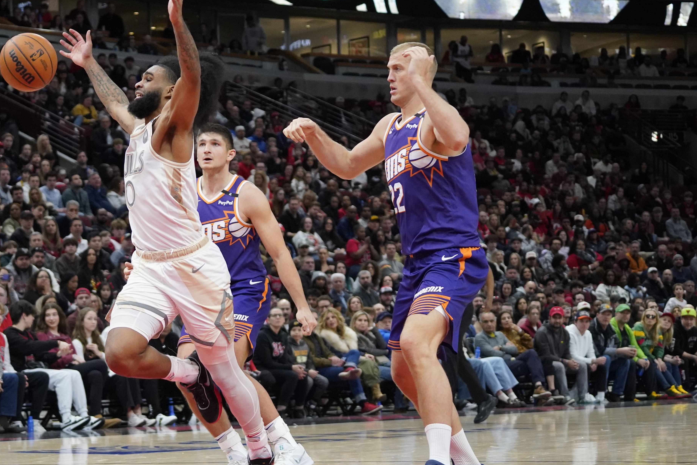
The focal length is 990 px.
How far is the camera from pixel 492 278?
31.8 ft

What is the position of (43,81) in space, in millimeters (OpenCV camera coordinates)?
(-1949, -967, 6321)

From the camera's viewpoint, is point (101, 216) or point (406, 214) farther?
point (101, 216)

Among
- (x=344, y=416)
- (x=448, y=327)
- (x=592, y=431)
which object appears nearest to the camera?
(x=448, y=327)

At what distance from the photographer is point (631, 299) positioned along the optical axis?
56.8 ft

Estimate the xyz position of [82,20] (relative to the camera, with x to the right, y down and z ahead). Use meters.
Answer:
(-6.26, -5.00, 23.29)

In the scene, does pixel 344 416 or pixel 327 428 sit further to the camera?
pixel 344 416

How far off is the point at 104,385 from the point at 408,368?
6.88m

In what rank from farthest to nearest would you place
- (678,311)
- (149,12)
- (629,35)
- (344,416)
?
1. (629,35)
2. (149,12)
3. (678,311)
4. (344,416)

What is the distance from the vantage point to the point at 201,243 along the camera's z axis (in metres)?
4.76

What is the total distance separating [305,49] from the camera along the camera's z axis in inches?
1251

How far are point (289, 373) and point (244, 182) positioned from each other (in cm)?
599

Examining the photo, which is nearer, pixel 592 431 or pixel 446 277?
pixel 446 277

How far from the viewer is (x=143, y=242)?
15.4 ft

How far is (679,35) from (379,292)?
24.7 metres

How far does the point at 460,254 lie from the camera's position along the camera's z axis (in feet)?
15.2

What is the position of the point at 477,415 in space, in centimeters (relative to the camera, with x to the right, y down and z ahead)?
(127, 180, 976)

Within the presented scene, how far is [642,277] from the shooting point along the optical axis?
63.7 feet

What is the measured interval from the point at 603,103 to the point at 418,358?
27.5m

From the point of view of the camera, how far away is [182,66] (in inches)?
174

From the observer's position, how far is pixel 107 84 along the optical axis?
5.46 m

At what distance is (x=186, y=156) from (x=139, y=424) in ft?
21.7

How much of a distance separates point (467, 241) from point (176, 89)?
1518mm
